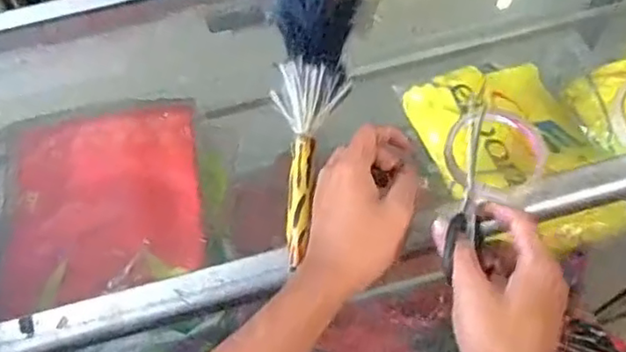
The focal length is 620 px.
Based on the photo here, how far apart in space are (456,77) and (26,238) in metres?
0.568

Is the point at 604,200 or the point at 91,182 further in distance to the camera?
the point at 91,182

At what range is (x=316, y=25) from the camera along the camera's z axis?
0.606 metres

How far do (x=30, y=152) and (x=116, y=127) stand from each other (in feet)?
0.357

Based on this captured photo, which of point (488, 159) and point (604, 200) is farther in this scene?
point (488, 159)

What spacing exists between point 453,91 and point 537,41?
0.549 ft

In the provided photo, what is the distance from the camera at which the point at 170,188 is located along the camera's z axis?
71.1 centimetres

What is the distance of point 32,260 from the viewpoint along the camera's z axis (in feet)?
2.177

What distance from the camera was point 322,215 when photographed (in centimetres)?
49.1

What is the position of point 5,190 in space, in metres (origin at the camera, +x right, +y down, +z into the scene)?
(-0.364, 0.016, 0.723)

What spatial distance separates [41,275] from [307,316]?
344mm

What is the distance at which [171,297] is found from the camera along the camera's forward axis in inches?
20.27

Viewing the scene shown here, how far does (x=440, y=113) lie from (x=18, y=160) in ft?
1.719

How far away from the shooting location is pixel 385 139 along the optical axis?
52.4 cm

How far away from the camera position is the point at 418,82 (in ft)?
2.839

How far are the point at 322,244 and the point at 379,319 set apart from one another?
0.784 meters

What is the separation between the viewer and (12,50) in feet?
6.889

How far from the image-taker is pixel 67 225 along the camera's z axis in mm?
688

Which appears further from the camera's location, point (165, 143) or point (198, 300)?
point (165, 143)

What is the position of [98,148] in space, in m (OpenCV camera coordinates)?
(-0.262, -0.034, 0.745)

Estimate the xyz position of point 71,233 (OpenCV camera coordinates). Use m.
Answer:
(-0.268, 0.063, 0.680)
